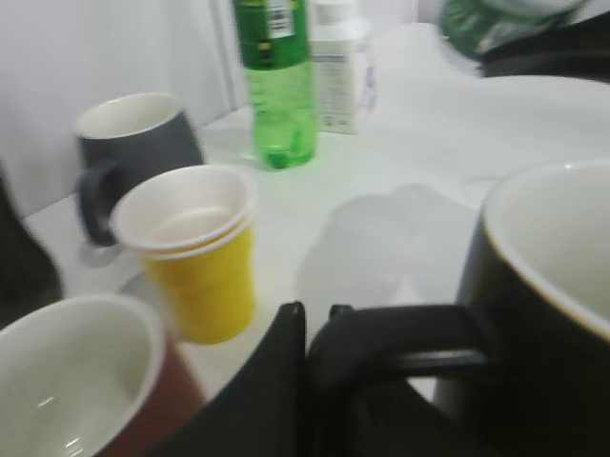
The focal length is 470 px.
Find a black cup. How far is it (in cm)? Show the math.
Location: (136, 137)
Edges: (77, 186), (196, 139)
Size in pixels = √((196 - 77)² + (186 - 139)²) = 128 px
Physical size ≈ 9.5 cm
Depth = focal length × physical size / size in pixels = 470 × 9.5 / 128 = 34.9 cm
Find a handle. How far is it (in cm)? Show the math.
Location: (93, 205)
Edges: (96, 244), (97, 166)
Size in pixels = √((97 - 96)² + (244 - 166)²) = 78 px
Physical size ≈ 5.3 cm
Depth = focal length × physical size / size in pixels = 470 × 5.3 / 78 = 31.9 cm
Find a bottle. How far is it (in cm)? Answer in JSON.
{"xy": [272, 26], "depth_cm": 34.8}
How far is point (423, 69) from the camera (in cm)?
58.9
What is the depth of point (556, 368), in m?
0.067
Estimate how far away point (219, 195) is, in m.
0.274
